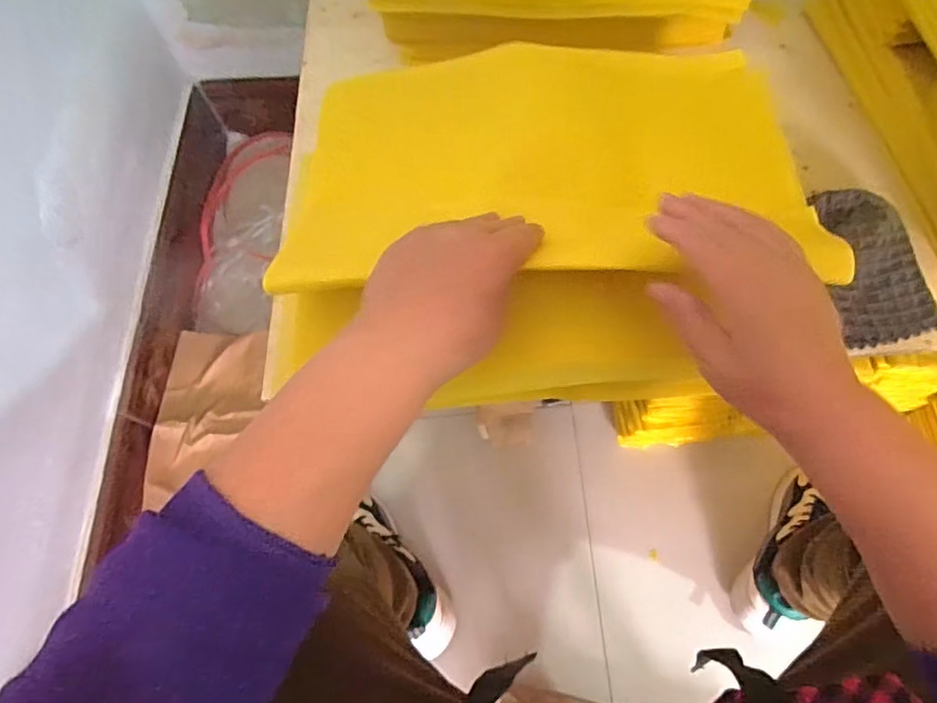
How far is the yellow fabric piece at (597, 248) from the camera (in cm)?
40.1
